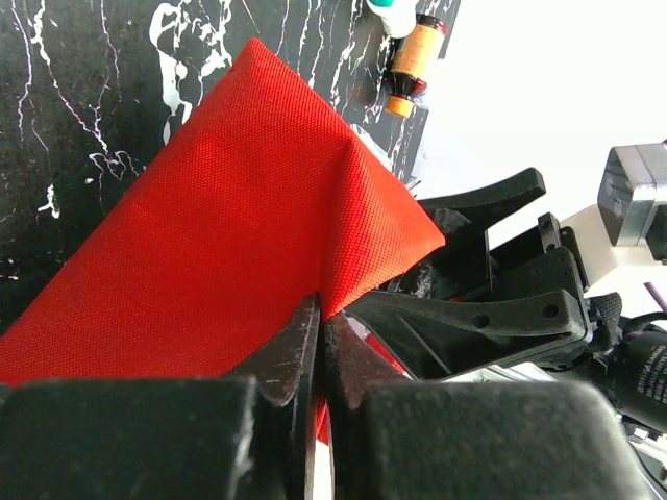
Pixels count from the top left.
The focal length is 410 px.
Which is the more distant of the surface at (356, 204) and the surface at (246, 79)? Answer: The surface at (246, 79).
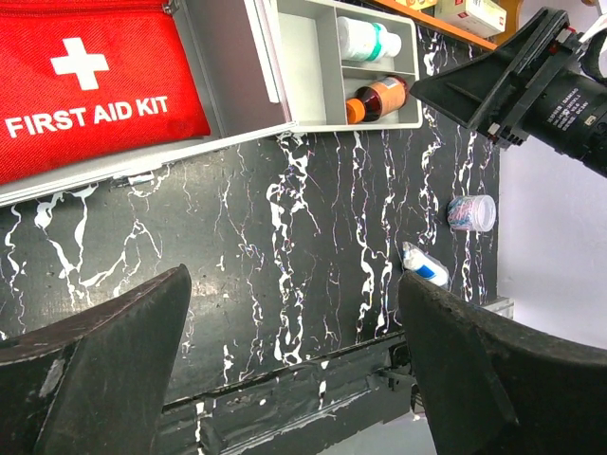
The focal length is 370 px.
Which is the more distant of the surface at (212, 438) and the surface at (264, 48)? Answer: The surface at (212, 438).
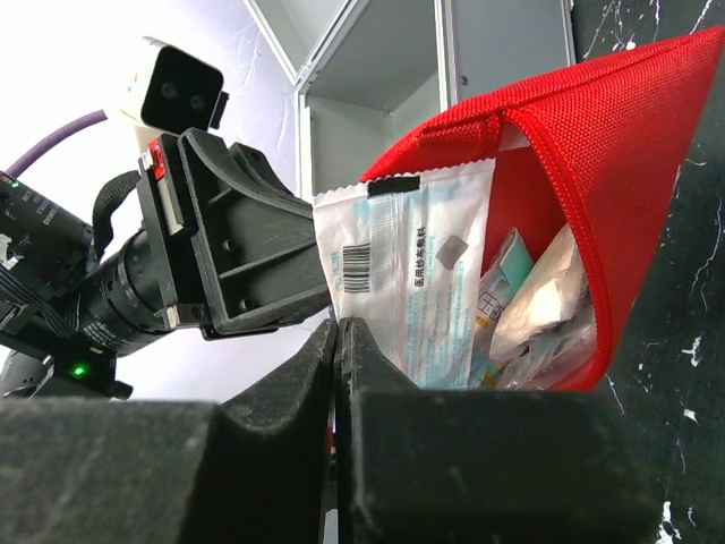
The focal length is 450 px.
Which is the more distant of the surface at (303, 141) and the surface at (549, 115)? Answer: The surface at (303, 141).
